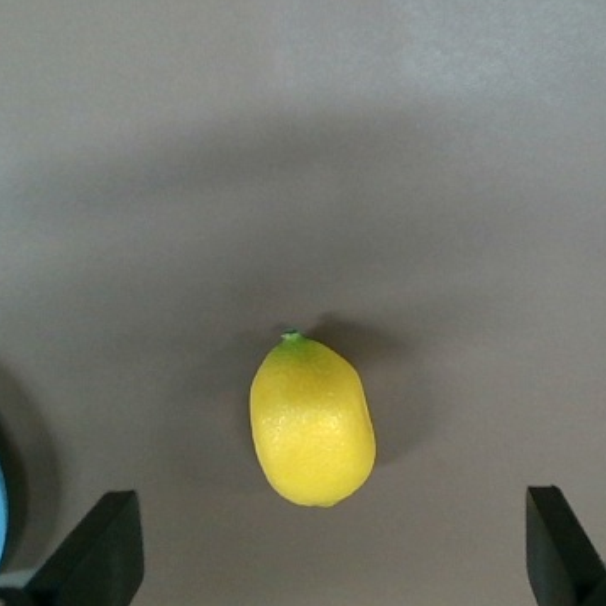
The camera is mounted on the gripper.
[INFO] true length of the lemon near (312, 422): 0.090 metres.
[INFO] required jaw opening for the lemon near (312, 422): 0.059 metres.
